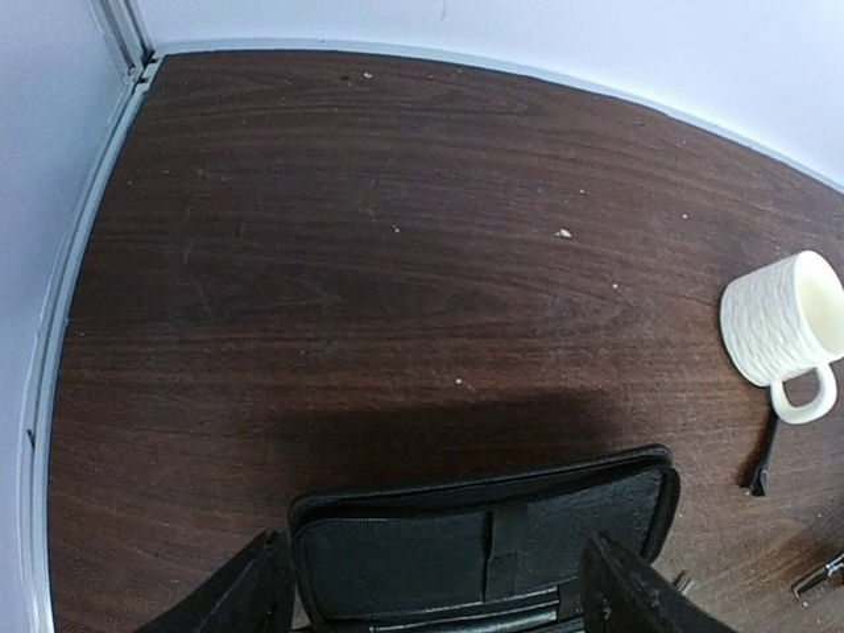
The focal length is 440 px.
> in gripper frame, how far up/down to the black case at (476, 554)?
Down 109 millimeters.
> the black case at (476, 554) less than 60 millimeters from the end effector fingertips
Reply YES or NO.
NO.
